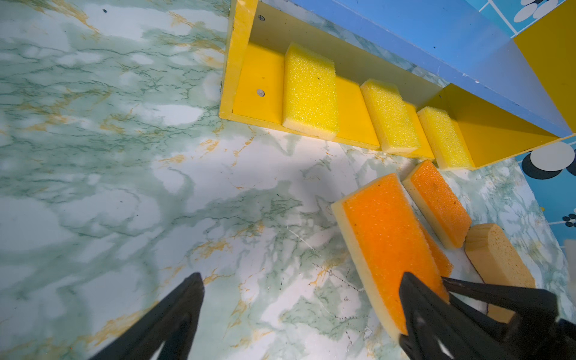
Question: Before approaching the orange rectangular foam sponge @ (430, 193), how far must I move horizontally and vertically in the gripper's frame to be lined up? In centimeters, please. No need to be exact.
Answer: Move 21 centimeters right and 8 centimeters down.

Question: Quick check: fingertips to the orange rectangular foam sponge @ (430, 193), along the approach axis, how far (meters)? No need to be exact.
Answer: Around 0.20 meters forward.

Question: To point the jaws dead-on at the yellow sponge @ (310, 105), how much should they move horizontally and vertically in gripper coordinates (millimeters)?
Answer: It's 17 millimeters right and 42 millimeters up in the gripper's frame.

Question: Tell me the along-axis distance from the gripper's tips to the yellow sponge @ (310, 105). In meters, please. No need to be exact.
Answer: 0.19 meters from the fingertips.

